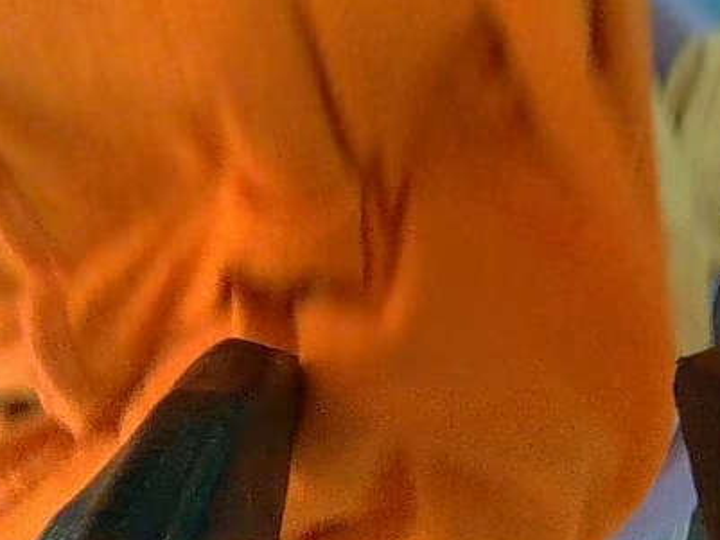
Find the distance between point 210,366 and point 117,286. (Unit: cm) around 3.0 centimeters
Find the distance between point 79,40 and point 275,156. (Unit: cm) around 2.6 centimeters
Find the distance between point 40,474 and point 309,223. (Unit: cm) around 6.8 centimeters
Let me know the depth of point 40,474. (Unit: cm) around 12.5 centimeters
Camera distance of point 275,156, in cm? around 9.5 centimeters
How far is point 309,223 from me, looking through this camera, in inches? around 3.9 inches
